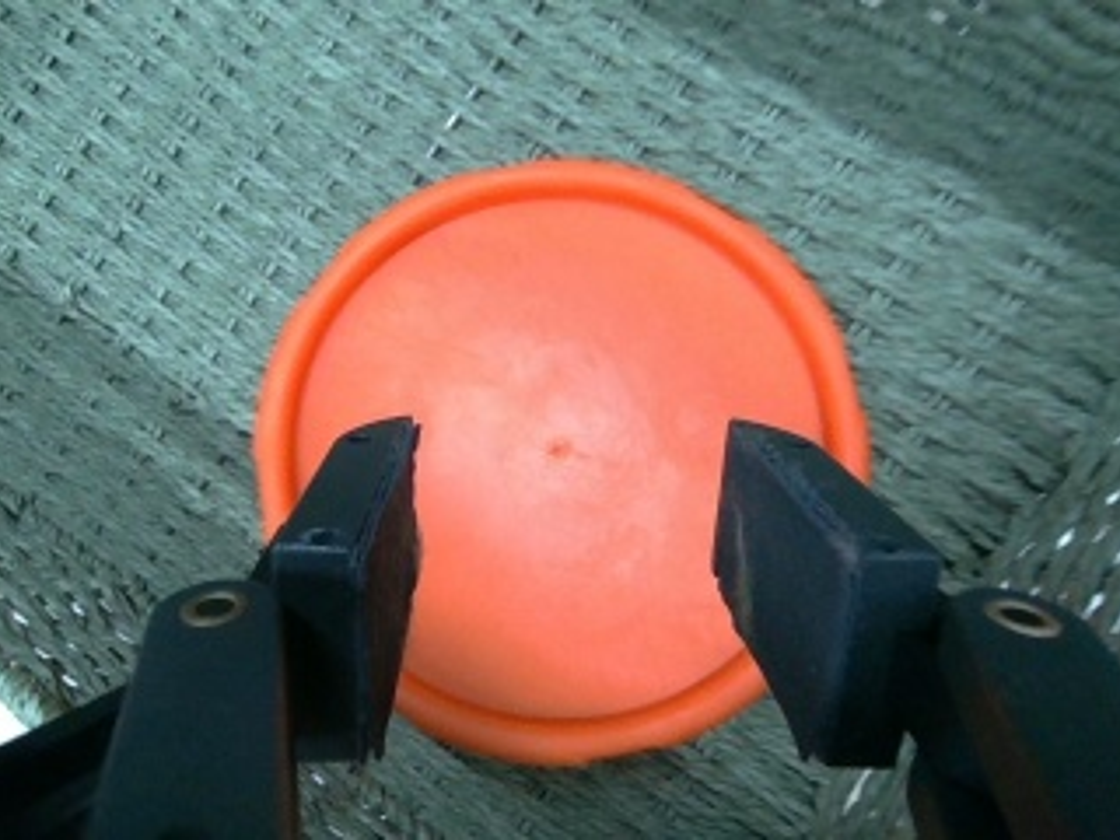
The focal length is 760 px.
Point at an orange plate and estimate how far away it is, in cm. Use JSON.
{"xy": [558, 309], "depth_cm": 19.9}
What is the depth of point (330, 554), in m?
0.071
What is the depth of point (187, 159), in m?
0.239
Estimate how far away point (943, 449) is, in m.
0.195
